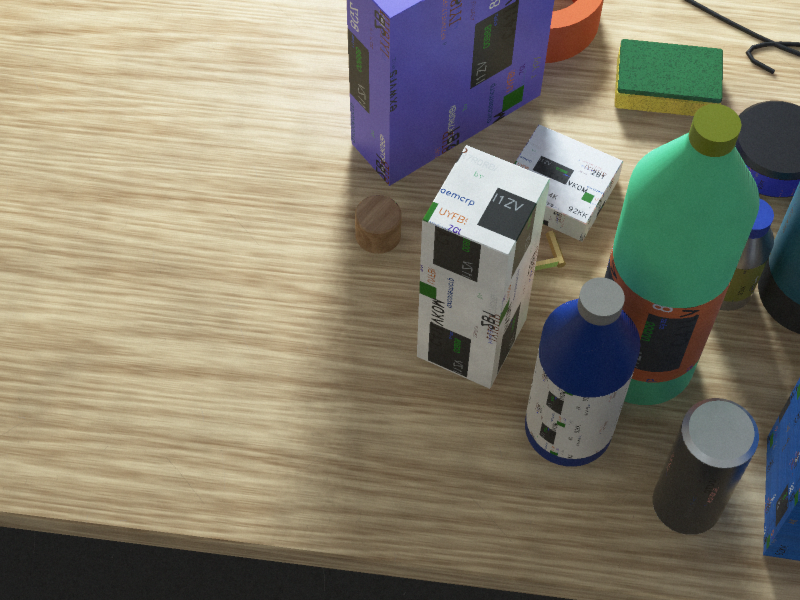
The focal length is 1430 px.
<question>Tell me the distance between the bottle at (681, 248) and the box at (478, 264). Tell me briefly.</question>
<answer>Roughly 0.143 meters.</answer>
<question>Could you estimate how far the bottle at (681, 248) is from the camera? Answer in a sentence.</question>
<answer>It's about 0.943 meters away.</answer>
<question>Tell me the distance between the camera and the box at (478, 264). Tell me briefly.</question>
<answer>Roughly 1.001 meters.</answer>
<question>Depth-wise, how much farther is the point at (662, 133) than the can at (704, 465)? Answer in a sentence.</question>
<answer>The point at (662, 133) sits 0.300 meters further back.</answer>
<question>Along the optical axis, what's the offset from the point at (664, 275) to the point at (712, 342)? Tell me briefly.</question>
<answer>0.195 meters behind.</answer>
